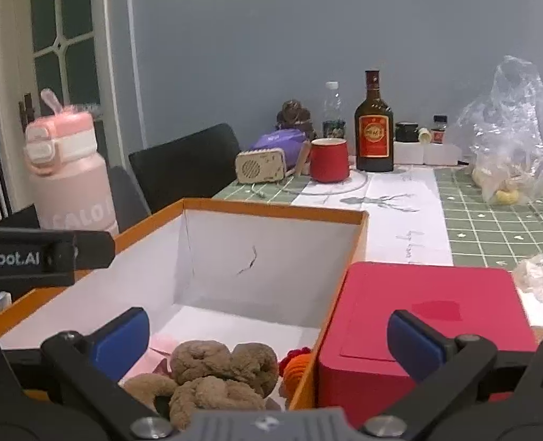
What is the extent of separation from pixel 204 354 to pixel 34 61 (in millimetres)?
1850

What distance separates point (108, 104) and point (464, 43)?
1.197 metres

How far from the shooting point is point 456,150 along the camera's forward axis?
755 millimetres

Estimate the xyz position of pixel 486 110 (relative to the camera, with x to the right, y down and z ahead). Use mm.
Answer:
(500, -256, 804)

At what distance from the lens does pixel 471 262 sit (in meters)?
0.497

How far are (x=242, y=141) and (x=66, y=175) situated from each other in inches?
36.88

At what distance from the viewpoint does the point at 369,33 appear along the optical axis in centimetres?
100.2

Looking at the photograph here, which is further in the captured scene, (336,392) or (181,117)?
(181,117)

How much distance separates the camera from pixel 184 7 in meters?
1.124

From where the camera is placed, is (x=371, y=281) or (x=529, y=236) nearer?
(x=371, y=281)

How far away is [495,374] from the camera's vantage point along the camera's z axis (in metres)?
0.079

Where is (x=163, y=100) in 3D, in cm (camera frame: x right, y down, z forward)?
(-36.4, -40.5, 126.3)

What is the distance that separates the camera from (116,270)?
13.60 inches

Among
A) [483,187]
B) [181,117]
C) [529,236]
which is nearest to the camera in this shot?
[529,236]

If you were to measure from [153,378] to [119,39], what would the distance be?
50.93 inches

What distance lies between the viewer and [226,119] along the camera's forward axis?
1218 millimetres

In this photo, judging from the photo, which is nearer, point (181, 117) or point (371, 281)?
point (371, 281)

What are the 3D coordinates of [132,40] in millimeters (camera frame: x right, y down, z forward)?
(-479, -618, 1209)

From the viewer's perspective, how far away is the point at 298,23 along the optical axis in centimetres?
104.6

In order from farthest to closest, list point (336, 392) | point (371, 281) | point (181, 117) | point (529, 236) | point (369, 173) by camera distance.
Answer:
1. point (181, 117)
2. point (369, 173)
3. point (529, 236)
4. point (371, 281)
5. point (336, 392)

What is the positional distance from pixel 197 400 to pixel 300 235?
22.5 centimetres

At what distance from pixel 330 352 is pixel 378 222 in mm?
492

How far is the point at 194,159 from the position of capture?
923 millimetres
